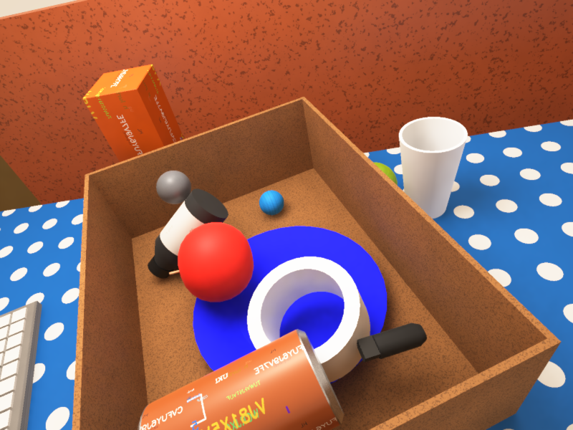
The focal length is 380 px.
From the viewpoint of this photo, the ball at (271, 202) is 50.9 cm away.
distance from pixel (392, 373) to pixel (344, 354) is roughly 7.7 cm
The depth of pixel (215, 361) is 36.6 cm.
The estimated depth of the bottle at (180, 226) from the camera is 43.4 cm.
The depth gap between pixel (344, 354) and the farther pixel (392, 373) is 4.6 cm.
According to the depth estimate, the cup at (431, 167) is 41.4 cm from the camera.
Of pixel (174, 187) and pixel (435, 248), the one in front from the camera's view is pixel (435, 248).
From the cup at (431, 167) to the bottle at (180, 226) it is 28.7 cm.
